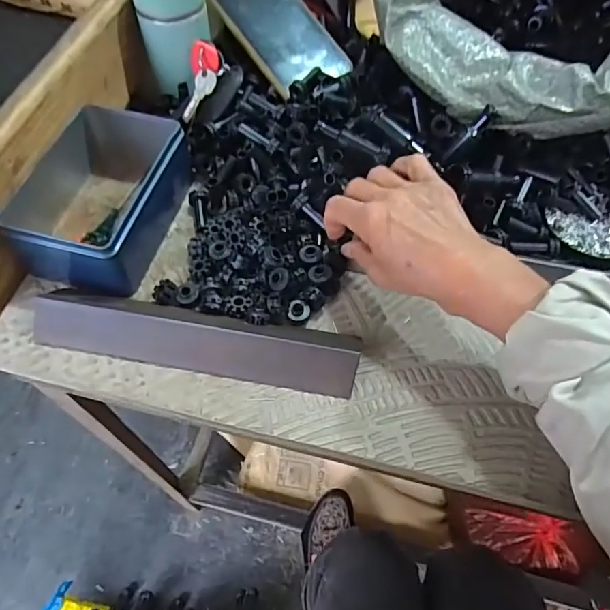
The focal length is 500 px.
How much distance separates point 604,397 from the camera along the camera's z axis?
0.246 meters

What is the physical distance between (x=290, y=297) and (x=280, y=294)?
0.013 metres

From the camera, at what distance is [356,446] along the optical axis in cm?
33.8

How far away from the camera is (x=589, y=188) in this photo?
17.69 inches

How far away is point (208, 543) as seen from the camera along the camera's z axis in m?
1.043

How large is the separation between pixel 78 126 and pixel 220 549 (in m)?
0.903

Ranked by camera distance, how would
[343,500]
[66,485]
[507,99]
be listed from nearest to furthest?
[507,99]
[343,500]
[66,485]

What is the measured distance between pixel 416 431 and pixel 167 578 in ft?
2.949

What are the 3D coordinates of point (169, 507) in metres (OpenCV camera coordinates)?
(-0.298, 0.445, 1.080)

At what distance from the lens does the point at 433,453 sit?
0.335 m

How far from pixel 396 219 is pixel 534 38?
32.5cm

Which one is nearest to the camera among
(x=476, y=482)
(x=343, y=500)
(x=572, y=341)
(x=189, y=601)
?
(x=572, y=341)

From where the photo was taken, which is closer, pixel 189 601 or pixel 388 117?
pixel 388 117

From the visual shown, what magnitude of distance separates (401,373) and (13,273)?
0.316 m

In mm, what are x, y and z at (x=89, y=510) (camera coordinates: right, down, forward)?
(-473, 451, 1078)

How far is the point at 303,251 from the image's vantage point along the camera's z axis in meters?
0.399

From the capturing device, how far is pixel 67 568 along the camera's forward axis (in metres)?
1.025

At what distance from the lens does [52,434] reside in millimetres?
1179

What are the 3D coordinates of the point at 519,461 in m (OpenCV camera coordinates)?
(0.145, 0.106, 0.335)

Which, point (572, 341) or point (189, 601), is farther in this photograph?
point (189, 601)

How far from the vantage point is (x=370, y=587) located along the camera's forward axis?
495 millimetres

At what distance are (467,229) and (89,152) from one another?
0.344 metres

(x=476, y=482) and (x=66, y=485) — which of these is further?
(x=66, y=485)
